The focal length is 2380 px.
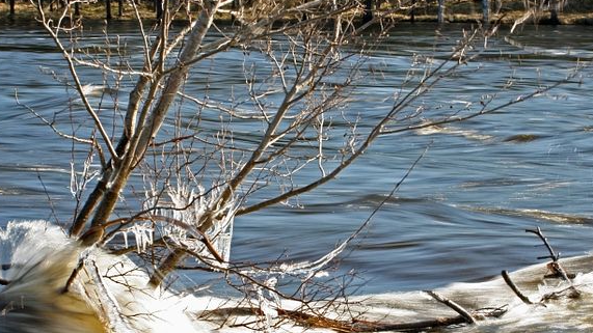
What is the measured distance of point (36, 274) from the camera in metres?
13.6

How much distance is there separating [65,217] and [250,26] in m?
10.7

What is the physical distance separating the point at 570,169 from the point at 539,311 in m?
15.6

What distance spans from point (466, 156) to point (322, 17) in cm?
2128

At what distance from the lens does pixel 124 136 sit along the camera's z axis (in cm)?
1357

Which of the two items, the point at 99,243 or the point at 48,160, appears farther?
the point at 48,160

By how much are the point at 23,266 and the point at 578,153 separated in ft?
69.6

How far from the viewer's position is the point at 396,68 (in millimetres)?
60135

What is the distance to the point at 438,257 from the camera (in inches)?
789

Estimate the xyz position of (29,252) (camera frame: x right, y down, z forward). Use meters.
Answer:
(-1.55, 0.50, 13.83)

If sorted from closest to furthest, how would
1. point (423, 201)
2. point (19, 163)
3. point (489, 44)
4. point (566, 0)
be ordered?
point (566, 0) < point (423, 201) < point (19, 163) < point (489, 44)

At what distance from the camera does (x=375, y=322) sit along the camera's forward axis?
1478 centimetres

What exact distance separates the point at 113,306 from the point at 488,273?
619 cm

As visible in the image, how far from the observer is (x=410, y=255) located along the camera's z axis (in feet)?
66.1

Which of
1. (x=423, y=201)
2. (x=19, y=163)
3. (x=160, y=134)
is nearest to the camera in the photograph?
(x=423, y=201)

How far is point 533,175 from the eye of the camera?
1176 inches

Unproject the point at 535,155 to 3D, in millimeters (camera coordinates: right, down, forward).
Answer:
(3383, -162, 33759)

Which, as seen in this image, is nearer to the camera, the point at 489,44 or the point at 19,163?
the point at 19,163

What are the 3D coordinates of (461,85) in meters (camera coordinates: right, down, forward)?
(3.72, -1.83, 53.72)

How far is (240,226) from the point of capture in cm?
2216

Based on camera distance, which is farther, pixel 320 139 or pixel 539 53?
pixel 539 53

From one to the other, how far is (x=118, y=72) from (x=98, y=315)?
1384 millimetres

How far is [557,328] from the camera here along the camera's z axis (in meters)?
15.0
